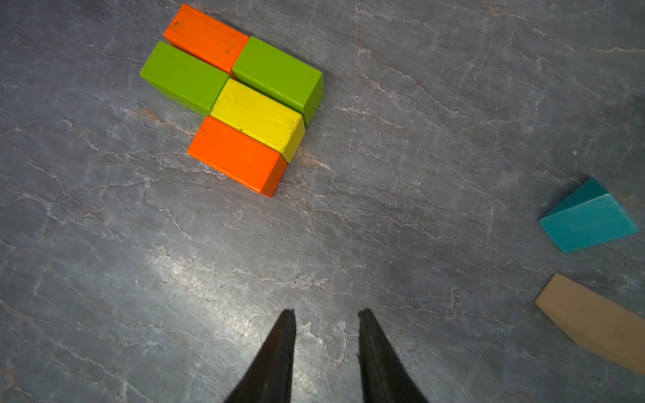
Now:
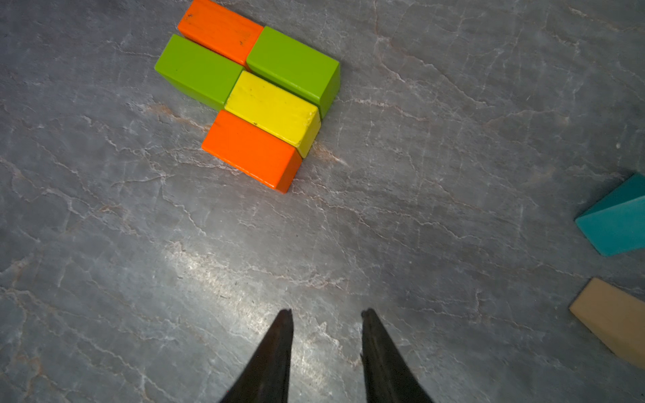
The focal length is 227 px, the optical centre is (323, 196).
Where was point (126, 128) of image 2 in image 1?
[109, 132]
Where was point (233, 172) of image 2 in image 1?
[219, 177]
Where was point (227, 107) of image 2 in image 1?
[213, 113]
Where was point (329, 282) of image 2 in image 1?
[313, 283]
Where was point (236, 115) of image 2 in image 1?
[222, 121]
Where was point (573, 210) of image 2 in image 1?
[537, 211]
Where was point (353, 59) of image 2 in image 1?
[337, 69]
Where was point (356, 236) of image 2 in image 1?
[340, 238]
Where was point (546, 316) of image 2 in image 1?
[514, 310]
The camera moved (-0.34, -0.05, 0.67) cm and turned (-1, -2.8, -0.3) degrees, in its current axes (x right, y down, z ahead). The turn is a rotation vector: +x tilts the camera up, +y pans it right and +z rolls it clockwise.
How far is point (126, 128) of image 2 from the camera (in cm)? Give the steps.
Match in image 1: (109, 132)
Lens distortion: small
Corrected for the turn = (109, 132) rotated by (1, 2.8, 0.3) degrees = (128, 130)
Parallax in x = 128 - 126 = 2 px, too small to triangulate
Depth ≈ 19.2 cm
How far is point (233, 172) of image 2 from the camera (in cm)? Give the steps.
Match in image 1: (219, 177)
Lens distortion: small
Corrected for the turn = (219, 177) rotated by (1, 2.8, 0.3) degrees = (232, 173)
Parallax in x = 232 - 233 = -1 px, too small to triangulate
Depth ≈ 18.2 cm
